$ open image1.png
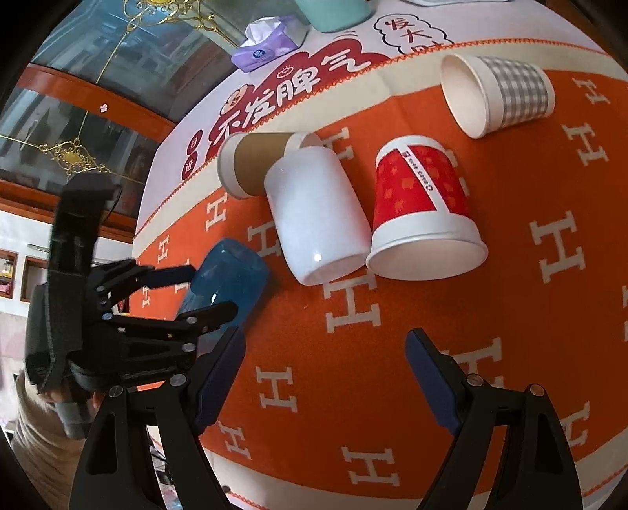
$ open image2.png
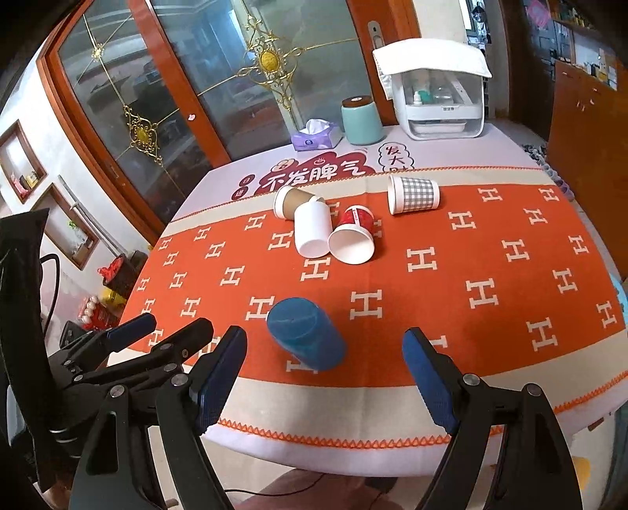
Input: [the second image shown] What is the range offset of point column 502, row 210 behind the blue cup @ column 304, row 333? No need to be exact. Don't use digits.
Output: Five inches
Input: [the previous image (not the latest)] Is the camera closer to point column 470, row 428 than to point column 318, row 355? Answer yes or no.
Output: Yes
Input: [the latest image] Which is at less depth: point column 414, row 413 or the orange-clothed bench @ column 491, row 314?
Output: Point column 414, row 413
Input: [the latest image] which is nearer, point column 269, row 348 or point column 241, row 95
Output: Point column 269, row 348
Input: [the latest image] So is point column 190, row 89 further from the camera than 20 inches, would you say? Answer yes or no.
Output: Yes
